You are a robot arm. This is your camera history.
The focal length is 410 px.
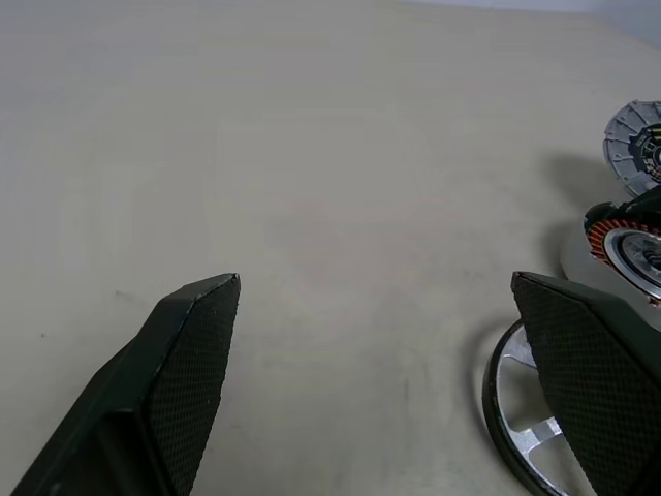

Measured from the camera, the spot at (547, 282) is 9.0cm away.
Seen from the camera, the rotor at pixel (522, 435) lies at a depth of 14.2cm.
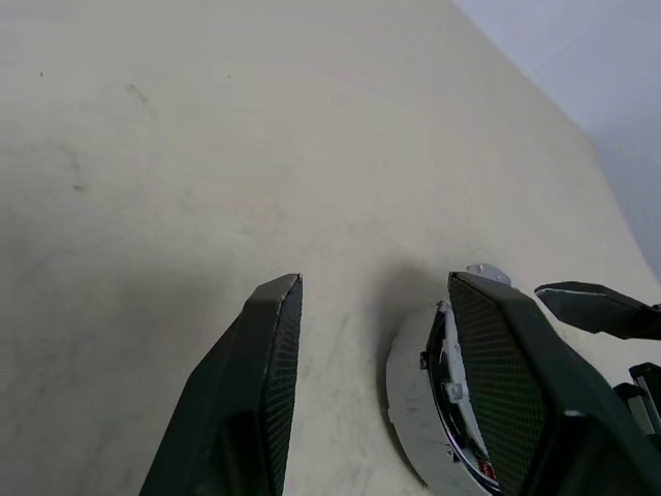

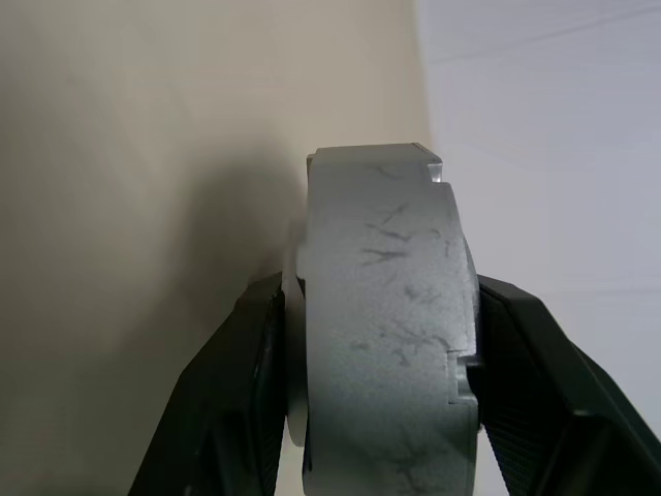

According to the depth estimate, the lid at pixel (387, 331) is 6.6cm from the camera.
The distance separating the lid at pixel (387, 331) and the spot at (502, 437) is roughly 2.9cm.
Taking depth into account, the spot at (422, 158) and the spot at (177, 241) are 6.1cm apart.
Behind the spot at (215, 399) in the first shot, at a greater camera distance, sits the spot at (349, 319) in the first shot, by 9.3cm.
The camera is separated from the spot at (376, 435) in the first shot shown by 14.5cm.
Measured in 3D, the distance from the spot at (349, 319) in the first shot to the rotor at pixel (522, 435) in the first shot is 7.7cm.
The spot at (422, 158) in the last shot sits 8.7cm from the camera.
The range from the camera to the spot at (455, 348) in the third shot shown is 6.6cm.
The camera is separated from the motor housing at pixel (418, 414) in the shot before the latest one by 15.4cm.
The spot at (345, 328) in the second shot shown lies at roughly 17.2cm from the camera.
